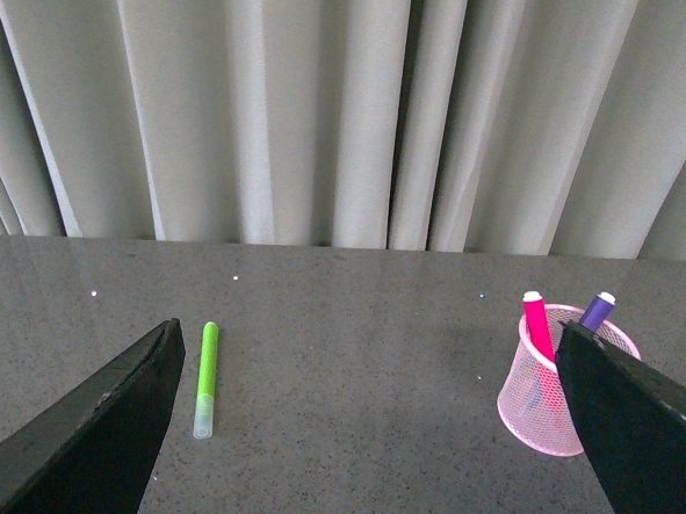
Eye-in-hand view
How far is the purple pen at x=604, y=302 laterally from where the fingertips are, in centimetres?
Seen from the wrist camera, the purple pen at x=604, y=302 is offset from the fingertips by 19.1 cm to the right.
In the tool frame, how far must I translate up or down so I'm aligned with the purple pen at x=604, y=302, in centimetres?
The up/down offset of the purple pen at x=604, y=302 from the tool axis, in the gripper's own frame, is 13.1 cm down.
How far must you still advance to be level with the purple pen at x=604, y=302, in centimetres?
In the pointing direction, the distance still to close between the jaws and the purple pen at x=604, y=302 is 18.4 cm.
